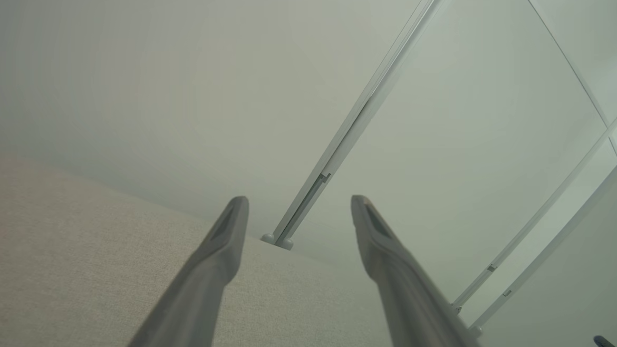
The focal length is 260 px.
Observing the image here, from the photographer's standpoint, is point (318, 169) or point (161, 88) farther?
point (318, 169)

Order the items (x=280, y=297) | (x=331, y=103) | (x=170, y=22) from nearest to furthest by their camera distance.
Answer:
(x=280, y=297) → (x=170, y=22) → (x=331, y=103)

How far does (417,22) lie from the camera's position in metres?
0.708

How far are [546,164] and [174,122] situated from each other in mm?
1368

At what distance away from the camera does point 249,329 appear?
11.60 inches

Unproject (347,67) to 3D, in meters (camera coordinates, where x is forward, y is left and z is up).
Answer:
(0.700, -0.105, 0.281)

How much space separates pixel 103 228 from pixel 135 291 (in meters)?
0.109

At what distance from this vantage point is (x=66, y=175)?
0.370m

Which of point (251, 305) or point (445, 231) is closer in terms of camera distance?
point (251, 305)

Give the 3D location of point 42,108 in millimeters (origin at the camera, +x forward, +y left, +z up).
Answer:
(530, 571, 141)

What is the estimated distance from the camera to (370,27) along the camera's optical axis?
67.6 centimetres

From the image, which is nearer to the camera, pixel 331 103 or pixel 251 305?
pixel 251 305

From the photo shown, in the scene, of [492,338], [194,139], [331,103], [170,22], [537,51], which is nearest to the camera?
[170,22]

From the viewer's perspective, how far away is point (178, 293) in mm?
62

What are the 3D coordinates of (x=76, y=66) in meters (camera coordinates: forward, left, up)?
(0.524, 0.484, 0.225)

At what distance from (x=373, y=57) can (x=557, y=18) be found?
0.663 metres

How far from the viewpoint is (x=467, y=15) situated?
2.406ft

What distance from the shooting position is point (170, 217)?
418 mm

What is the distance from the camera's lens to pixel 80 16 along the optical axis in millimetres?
496

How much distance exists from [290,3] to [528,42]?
0.770 metres

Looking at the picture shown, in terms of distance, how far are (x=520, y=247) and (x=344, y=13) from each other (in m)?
1.266

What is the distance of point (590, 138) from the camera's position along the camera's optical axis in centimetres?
107.8

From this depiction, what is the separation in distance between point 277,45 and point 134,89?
13.40 inches
